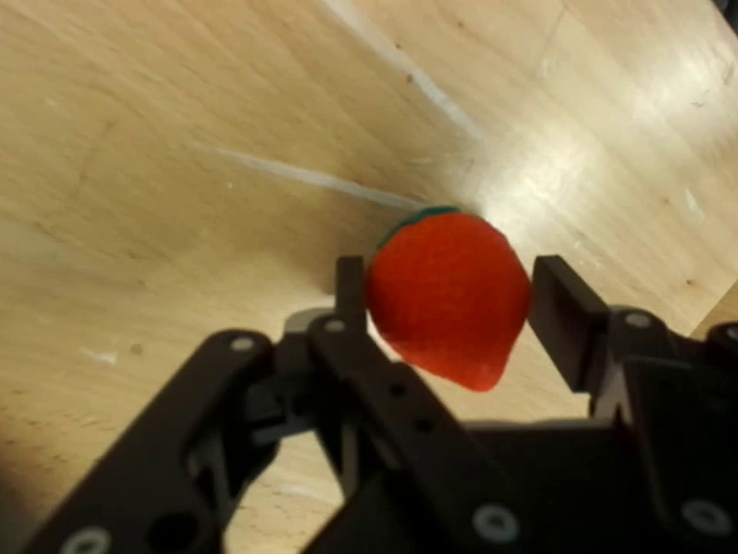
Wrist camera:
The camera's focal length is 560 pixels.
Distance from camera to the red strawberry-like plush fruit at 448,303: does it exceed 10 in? no
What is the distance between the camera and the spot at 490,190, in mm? It's 184 mm away.
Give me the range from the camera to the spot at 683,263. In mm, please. It's roughly 217 mm from the lens.
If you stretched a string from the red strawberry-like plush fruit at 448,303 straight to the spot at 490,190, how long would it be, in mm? Best guess: 59 mm.
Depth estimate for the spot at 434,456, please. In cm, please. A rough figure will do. Depth: 8 cm.
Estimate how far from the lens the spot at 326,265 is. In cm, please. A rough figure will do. 18 cm.
